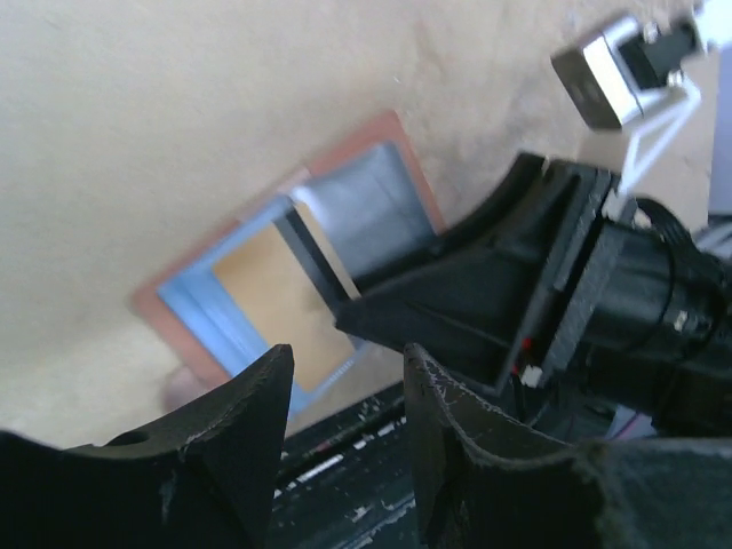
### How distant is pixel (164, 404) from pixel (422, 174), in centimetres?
Roughly 18 cm in a straight line.

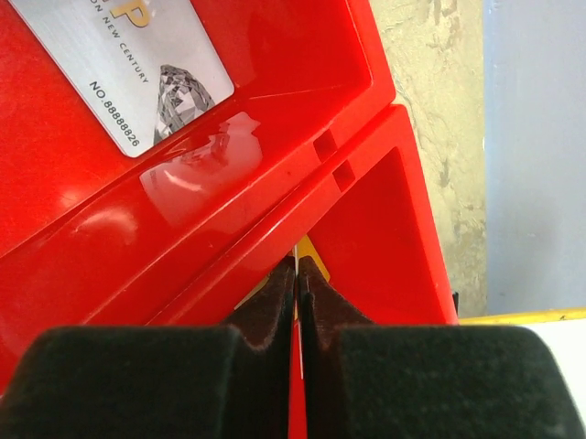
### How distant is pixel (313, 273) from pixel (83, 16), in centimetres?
Roughly 11 cm in a straight line.

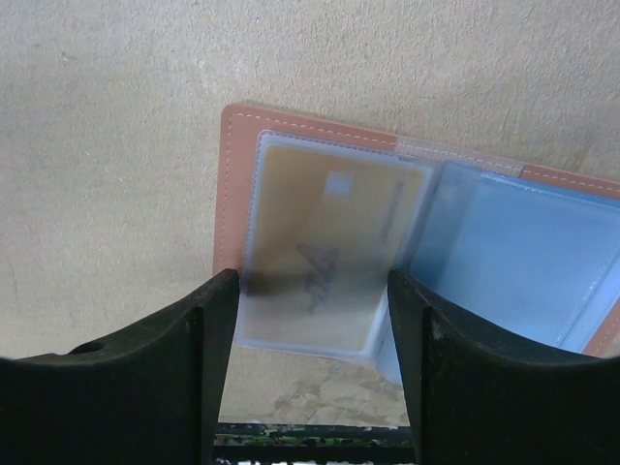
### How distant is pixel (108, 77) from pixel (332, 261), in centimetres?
Roughly 10 cm in a straight line.

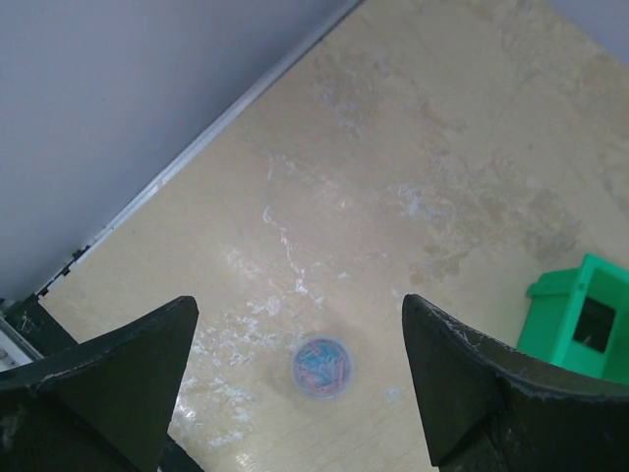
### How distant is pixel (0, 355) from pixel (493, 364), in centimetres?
Roughly 47 cm in a straight line.

